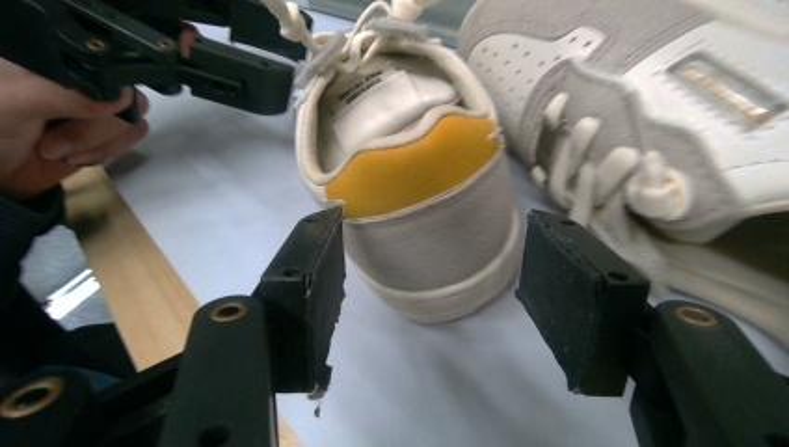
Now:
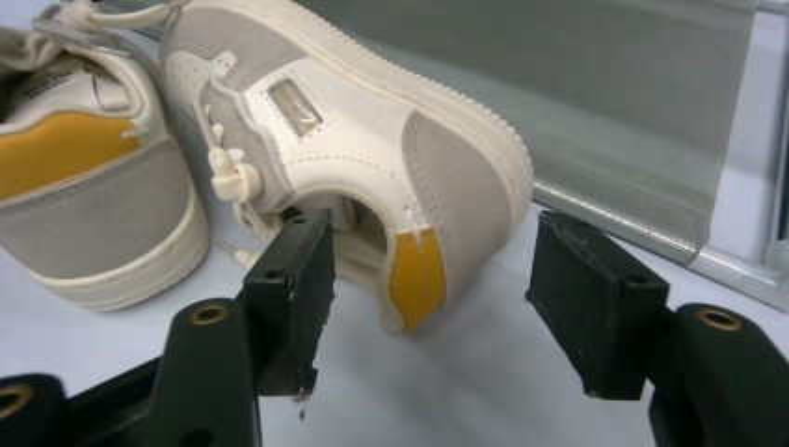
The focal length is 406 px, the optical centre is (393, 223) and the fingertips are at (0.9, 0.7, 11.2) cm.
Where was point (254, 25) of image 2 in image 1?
out of view
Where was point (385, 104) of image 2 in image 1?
out of view
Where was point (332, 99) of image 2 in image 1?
[785, 72]
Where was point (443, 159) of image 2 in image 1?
out of view
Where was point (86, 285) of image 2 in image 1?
[428, 299]
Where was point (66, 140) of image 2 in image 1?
[452, 146]
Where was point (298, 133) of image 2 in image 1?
[744, 124]
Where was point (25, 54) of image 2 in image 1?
[350, 56]
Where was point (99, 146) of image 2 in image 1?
[475, 150]
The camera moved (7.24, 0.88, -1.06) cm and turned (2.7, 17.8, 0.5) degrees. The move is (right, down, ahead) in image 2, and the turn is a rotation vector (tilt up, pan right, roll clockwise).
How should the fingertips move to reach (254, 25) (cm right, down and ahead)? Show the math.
Match in image 1: out of view, so can't triangulate
Estimated depth ≈ 13.6 cm
Right of the camera = (x − centre x) × depth ÷ focal length = (254 − 393) × 13.6 ÷ 406 = -4.7 cm
Down from the camera = (y − centre y) × depth ÷ focal length = (25 − 223) × 13.6 ÷ 406 = -6.6 cm
From the fingertips = (right, down, depth) − fingertips = (-4.7, -6.6, 13.6) − (0.9, 0.7, 11.2) = (-5.6, -7.3, 2.4) cm
Would closing now pinch that exact spot? no
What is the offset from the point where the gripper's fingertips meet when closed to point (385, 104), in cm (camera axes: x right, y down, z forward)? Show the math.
Match in image 1: out of view, so can't triangulate
Estimated depth ≈ 12.2 cm
Right of the camera = (x − centre x) × depth ÷ focal length = (385 − 393) × 12.2 ÷ 406 = -0.2 cm
Down from the camera = (y − centre y) × depth ÷ focal length = (104 − 223) × 12.2 ÷ 406 = -3.6 cm
From the fingertips = (right, down, depth) − fingertips = (-0.2, -3.6, 12.2) − (0.9, 0.7, 11.2) = (-1.1, -4.3, 1.0) cm
Would closing now pinch that exact spot? no
